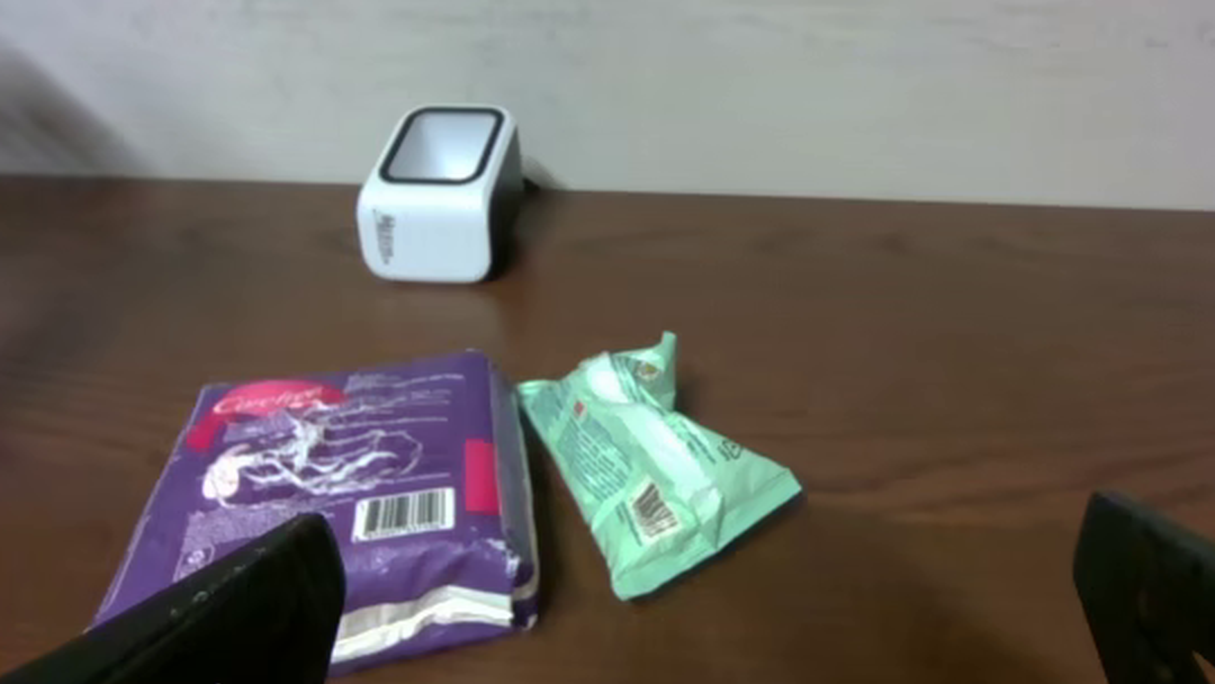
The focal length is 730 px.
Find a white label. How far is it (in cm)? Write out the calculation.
Pixel: (401, 514)
Endpoints: (356, 521), (454, 507)
Size in the image = sqrt((454 - 356)^2 + (521 - 507)^2) = 99 px
Physical size ≈ 3.2 cm
Depth = focal length * physical size / size in the image = 730 * 3.2 / 99 = 23.6 cm
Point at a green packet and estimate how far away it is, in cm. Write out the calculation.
Pixel: (671, 489)
Endpoints: (615, 354), (715, 554)
Size in the image = sqrt((715 - 615)^2 + (554 - 354)^2) = 224 px
Physical size ≈ 9.6 cm
Depth = focal length * physical size / size in the image = 730 * 9.6 / 224 = 31.3 cm
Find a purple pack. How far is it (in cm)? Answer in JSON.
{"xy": [381, 446], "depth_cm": 26.7}
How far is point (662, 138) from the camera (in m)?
0.59
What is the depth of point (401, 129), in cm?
50.7
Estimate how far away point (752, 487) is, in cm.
29.0
